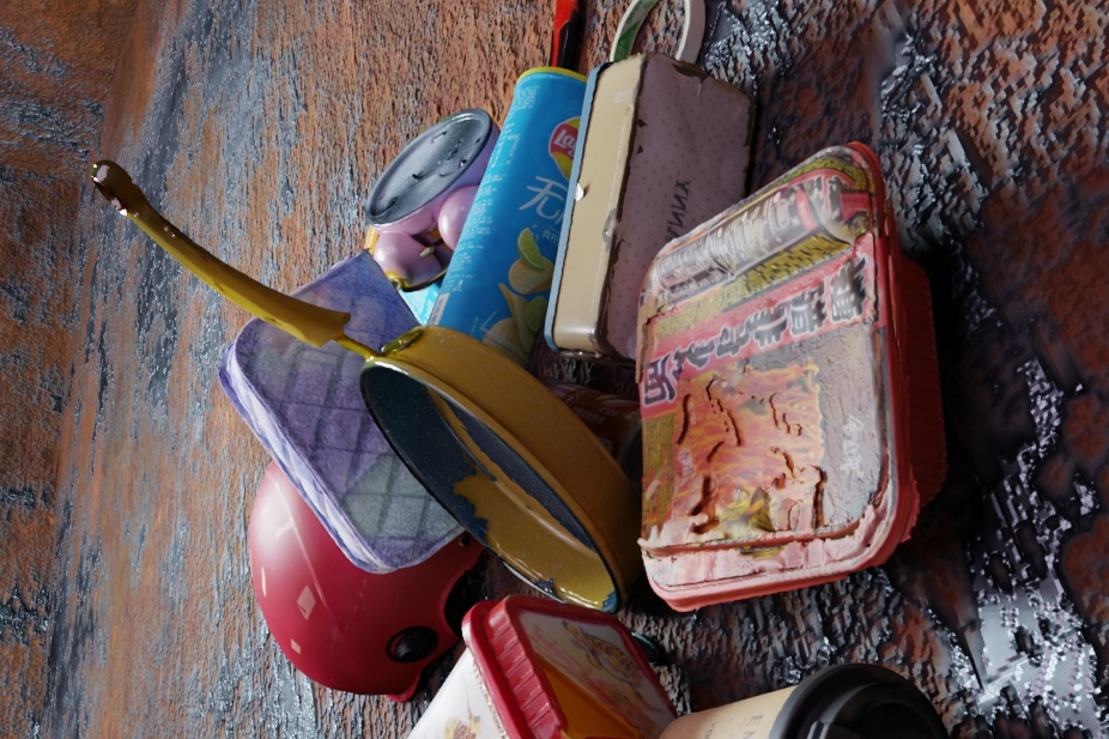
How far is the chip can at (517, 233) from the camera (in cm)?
70.2
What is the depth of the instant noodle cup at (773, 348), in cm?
50.6
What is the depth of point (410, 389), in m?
0.557
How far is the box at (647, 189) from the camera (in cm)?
61.4
